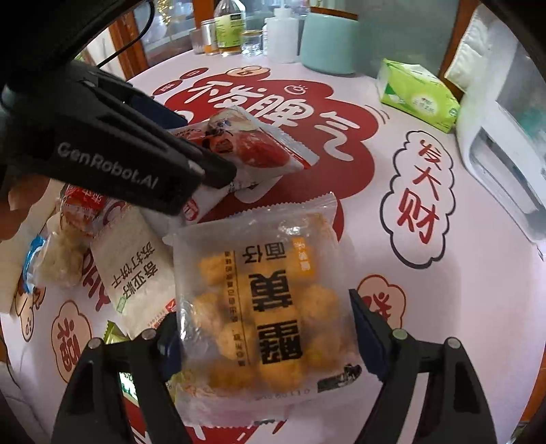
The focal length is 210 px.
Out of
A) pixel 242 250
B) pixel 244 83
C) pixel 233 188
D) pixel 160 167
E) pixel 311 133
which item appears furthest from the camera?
pixel 244 83

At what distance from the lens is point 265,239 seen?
0.096 meters

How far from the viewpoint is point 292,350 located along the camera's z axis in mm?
73

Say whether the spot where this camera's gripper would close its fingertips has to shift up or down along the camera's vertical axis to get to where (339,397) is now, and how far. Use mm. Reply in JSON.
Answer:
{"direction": "down", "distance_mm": 67}

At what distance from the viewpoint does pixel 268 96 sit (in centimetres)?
24.0

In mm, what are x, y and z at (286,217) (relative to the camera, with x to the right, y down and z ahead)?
(6, -9, 103)

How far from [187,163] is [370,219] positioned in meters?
0.140

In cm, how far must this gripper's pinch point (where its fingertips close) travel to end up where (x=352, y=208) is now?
8.9

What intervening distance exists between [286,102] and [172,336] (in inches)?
10.68

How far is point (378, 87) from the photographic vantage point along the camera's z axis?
264mm

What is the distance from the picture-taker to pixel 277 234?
9.7 centimetres

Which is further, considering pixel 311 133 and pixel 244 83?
pixel 244 83

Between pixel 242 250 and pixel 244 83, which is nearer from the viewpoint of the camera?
pixel 242 250

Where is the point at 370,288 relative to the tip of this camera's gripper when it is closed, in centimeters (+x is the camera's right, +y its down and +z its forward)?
(6.5, 0.0, 0.1)

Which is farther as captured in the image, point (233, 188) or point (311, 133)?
point (311, 133)

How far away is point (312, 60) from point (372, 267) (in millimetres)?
367

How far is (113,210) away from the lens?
16.3 cm

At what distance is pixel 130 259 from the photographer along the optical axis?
0.127 meters

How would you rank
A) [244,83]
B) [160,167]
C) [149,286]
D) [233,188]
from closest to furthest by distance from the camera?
[160,167], [149,286], [233,188], [244,83]

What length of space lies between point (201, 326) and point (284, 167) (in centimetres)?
10.9

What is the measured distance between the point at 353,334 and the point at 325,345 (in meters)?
0.015

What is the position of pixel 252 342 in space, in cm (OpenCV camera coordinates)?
(-0.8, 4.2, 7.4)

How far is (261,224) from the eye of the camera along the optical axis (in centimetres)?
10.0

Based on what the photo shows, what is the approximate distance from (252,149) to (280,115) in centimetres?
13.1

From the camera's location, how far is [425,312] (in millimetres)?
119

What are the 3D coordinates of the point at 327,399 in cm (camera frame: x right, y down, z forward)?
(3.4, 10.3, 9.9)

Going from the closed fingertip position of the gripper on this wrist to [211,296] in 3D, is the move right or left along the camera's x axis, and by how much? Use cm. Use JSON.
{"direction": "left", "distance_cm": 2.8}
